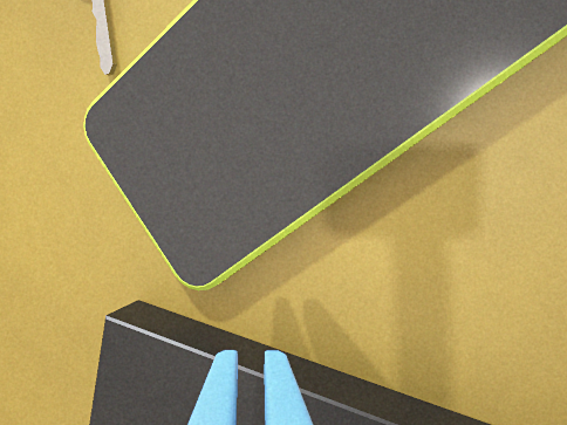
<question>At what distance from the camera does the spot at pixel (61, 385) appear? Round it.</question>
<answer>20 cm</answer>
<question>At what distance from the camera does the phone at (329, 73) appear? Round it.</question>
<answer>15 cm</answer>
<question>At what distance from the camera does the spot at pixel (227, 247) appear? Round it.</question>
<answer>16 cm</answer>
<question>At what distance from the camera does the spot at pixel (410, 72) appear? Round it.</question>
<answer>14 cm</answer>
